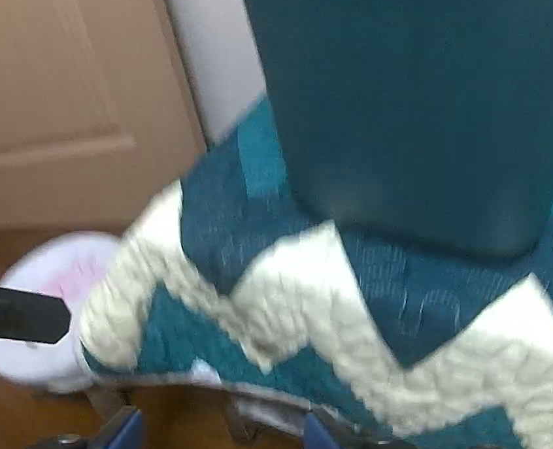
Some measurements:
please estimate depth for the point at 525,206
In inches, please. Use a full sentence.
Measured from the camera, the point at 525,206 is 10.3 inches away.
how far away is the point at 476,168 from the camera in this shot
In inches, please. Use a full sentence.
The camera sees the point at 476,168 at a depth of 10.0 inches.
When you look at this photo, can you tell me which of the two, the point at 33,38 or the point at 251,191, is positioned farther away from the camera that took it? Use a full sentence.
Of the two, the point at 33,38 and the point at 251,191, the farther is the point at 33,38.
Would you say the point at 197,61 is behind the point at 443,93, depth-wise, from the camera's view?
Yes.
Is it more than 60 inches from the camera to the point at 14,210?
No.
